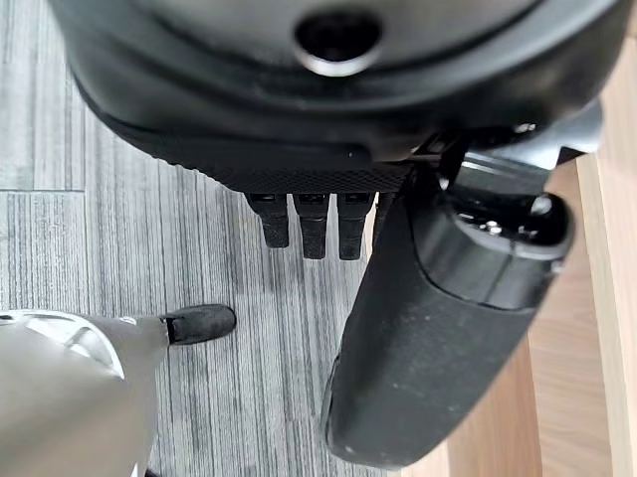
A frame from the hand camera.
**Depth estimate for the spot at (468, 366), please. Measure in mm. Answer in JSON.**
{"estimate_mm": 60}

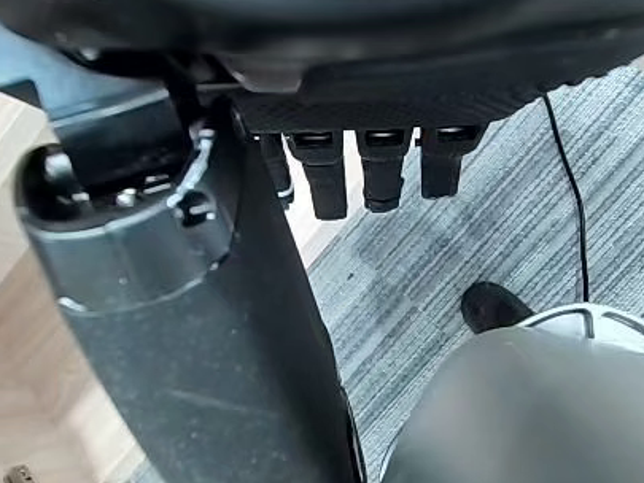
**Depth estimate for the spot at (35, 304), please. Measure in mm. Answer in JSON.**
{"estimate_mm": 694}

